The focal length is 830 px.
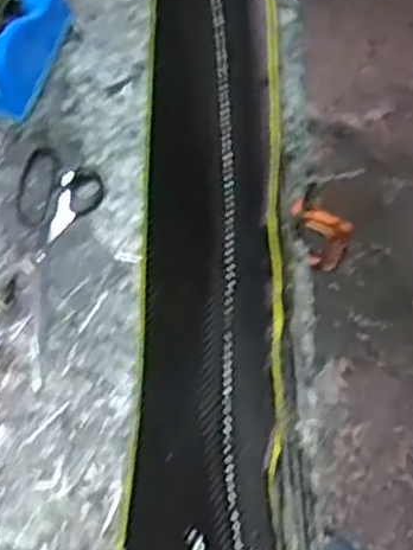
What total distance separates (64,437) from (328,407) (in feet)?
2.857

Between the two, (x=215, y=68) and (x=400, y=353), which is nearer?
(x=215, y=68)

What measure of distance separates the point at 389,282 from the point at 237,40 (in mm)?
921

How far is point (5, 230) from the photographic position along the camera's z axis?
2.632 feet

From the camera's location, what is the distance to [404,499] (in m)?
1.443

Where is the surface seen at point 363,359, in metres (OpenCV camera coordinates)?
(0.298, 0.160, 1.578)

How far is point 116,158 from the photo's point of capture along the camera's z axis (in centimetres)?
84.3

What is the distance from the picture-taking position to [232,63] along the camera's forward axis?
837mm

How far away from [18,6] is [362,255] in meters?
1.019

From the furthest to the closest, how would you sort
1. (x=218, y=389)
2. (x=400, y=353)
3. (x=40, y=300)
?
(x=400, y=353) → (x=40, y=300) → (x=218, y=389)

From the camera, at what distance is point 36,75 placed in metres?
0.875

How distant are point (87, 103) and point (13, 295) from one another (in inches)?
9.19

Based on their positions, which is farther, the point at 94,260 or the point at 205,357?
the point at 94,260

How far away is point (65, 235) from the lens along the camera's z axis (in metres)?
0.800

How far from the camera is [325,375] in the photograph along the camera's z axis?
61.19 inches

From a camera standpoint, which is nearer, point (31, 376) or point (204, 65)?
point (31, 376)

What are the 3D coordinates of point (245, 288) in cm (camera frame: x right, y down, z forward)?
(3.4, 1.2, 72.4)

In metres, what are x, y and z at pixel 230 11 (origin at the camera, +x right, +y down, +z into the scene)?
(0.026, -0.278, 0.861)

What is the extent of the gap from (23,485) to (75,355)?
0.119 m

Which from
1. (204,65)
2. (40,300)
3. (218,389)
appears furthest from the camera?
(204,65)

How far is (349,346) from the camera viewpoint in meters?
1.592

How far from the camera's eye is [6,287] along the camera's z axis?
2.535ft

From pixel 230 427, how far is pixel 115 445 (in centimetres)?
10.3
